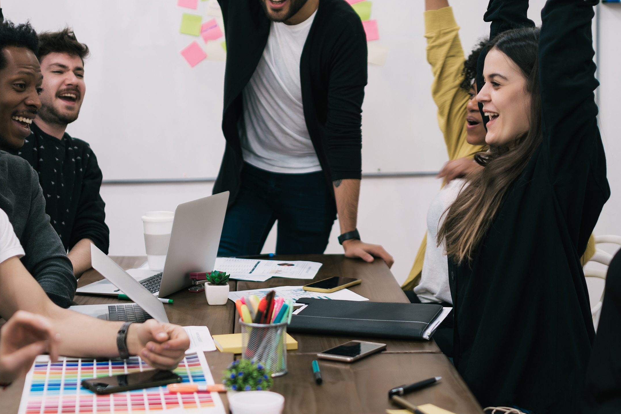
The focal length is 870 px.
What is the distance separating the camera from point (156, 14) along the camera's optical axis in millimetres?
3943

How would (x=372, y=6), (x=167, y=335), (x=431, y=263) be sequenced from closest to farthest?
(x=167, y=335) < (x=431, y=263) < (x=372, y=6)

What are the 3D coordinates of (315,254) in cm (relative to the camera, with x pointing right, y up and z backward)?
(1, -16, -284)

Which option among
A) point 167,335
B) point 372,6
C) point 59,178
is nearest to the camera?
point 167,335

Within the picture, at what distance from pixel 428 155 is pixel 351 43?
1141 mm

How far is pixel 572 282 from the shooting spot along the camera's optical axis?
184 cm

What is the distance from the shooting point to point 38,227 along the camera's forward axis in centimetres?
220

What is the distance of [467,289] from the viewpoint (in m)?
1.99

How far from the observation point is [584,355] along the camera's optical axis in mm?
1845

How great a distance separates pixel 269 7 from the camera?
298 centimetres

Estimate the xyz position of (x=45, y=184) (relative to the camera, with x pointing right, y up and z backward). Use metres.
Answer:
(-0.84, 0.07, -2.72)

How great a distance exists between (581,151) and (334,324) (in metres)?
0.62

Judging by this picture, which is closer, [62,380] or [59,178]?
[62,380]

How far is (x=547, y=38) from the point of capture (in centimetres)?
172

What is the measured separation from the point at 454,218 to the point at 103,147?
7.74 feet

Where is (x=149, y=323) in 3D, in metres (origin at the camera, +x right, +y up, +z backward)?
(-0.29, -0.21, -1.57)

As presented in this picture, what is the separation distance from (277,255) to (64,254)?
0.83 m

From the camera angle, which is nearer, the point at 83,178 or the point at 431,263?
the point at 431,263

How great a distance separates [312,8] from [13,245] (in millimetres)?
1622

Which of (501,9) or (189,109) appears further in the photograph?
(189,109)

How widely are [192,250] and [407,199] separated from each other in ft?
6.61

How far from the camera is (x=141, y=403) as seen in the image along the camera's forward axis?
4.61 ft

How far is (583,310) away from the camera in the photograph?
189 cm
